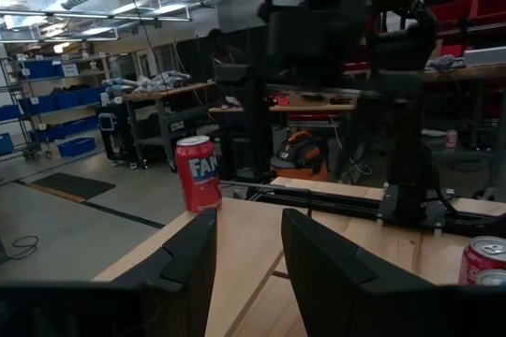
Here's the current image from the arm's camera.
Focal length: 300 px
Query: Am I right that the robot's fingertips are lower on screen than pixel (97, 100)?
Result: yes
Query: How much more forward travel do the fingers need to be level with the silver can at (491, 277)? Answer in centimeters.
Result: 16.1 centimeters
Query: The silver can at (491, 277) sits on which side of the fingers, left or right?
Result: right
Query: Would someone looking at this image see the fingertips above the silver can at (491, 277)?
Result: yes
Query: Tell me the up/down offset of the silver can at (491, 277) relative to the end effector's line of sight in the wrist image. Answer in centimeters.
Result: down 15.6 centimeters
